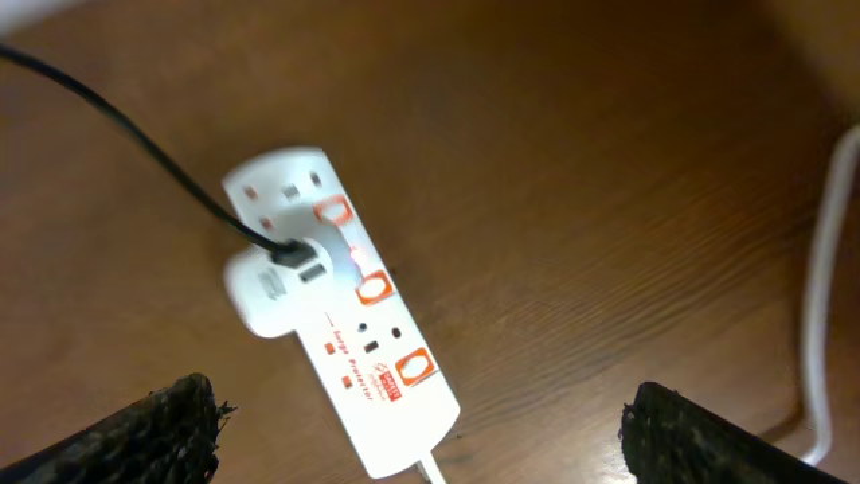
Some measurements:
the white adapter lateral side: left
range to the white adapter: 24.2 centimetres
